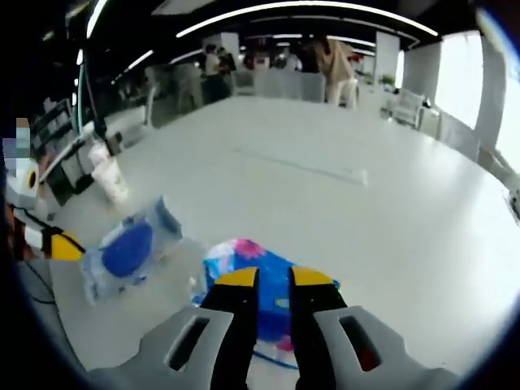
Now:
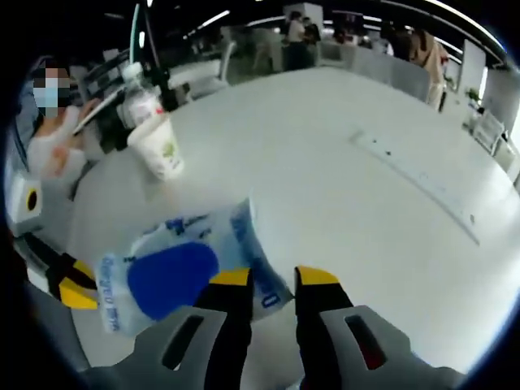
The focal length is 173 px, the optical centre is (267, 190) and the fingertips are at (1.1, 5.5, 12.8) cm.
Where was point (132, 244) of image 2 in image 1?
[102, 240]
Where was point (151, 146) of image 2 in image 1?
[107, 178]
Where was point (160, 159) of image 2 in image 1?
[113, 186]
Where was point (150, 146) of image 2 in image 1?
[107, 178]
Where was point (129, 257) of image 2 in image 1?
[102, 248]
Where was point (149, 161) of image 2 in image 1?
[107, 187]
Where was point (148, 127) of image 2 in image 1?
[103, 167]
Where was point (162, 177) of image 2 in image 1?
[114, 200]
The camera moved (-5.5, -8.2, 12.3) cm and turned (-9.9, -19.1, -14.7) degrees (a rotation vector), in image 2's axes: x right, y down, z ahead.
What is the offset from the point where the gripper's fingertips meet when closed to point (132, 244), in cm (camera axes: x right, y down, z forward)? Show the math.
In image 1: (102, 240)
Lens distortion: too large to triangulate
Depth ≈ 15.4 cm
Right of the camera ≈ -16.3 cm
Down from the camera ≈ 6.5 cm
From the fingertips = (right, down, depth) - fingertips = (-16.3, 6.5, 15.4) - (1.1, 5.5, 12.8) = (-17.4, 1.0, 2.6) cm
Would the fingertips close on that exact spot? no
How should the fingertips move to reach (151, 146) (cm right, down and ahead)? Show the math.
In image 1: (107, 178)
Lens distortion: too large to triangulate
Depth ≈ 16.8 cm
Right of the camera ≈ -13.9 cm
Down from the camera ≈ -5.3 cm
From the fingertips = (right, down, depth) - fingertips = (-13.9, -5.3, 16.8) - (1.1, 5.5, 12.8) = (-15.0, -10.8, 4.0) cm
Would the fingertips close on that exact spot? no
